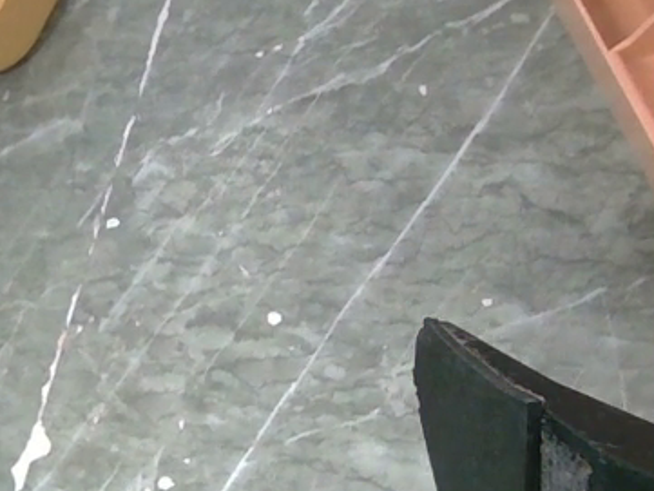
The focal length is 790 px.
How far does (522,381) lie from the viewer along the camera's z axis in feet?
0.371

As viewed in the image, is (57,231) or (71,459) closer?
(71,459)

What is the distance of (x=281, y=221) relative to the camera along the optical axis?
0.393 metres

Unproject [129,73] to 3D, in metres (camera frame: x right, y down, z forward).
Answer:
(-0.116, -0.101, 0.450)

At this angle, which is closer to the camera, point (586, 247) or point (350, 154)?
point (586, 247)

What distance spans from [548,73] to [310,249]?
5.30 inches

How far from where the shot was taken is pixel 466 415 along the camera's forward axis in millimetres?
122

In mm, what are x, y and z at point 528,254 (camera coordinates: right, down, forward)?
(85, 4, 353)

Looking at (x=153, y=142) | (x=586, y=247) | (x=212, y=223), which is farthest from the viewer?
(x=153, y=142)

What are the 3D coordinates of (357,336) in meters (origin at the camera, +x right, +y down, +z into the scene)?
(0.013, 0.041, 0.365)

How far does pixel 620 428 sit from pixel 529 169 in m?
0.278

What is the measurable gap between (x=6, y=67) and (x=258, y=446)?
29.1 centimetres

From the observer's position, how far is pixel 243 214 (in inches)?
15.76

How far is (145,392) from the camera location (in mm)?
389

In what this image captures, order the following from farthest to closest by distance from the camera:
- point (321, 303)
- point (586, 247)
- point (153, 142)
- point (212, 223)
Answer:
1. point (153, 142)
2. point (212, 223)
3. point (321, 303)
4. point (586, 247)

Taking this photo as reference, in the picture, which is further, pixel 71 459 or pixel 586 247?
pixel 71 459

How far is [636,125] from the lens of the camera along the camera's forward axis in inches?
12.70

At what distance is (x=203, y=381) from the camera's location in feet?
1.252

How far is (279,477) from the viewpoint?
1.173 ft

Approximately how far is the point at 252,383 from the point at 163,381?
1.90 inches

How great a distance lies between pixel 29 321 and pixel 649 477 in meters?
0.399

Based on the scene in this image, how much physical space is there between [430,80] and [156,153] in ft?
0.495

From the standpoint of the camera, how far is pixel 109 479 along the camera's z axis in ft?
1.254
